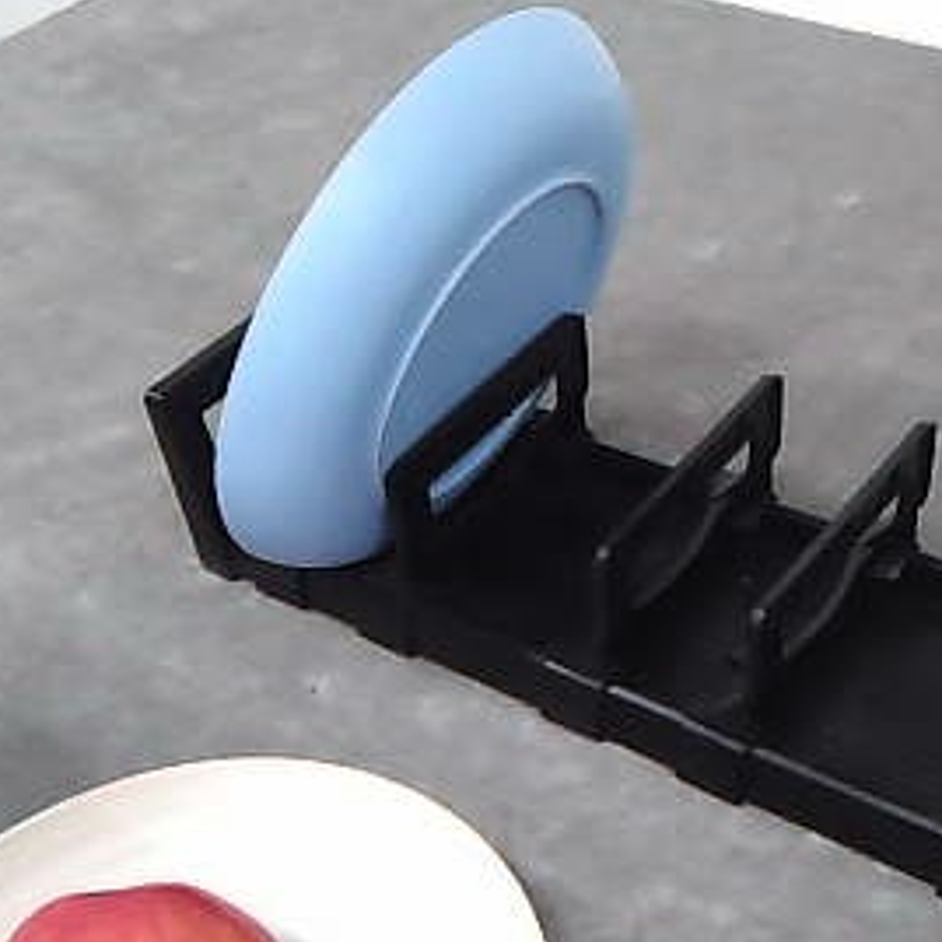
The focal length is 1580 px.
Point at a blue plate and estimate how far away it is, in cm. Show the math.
Location: (460, 229)
Opposite edges: (225, 508), (610, 64)
Size in pixels = sqrt((610 - 225)^2 + (508 - 64)^2) = 588 px
Actual size ≈ 18.0 cm
Distance from the camera = focal length * actual size / size in pixels = 1580 * 18.0 / 588 = 48.4 cm
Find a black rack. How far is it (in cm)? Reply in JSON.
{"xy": [894, 698], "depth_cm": 50.2}
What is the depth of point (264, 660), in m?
0.55
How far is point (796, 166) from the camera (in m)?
0.76
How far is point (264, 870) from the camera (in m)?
0.47
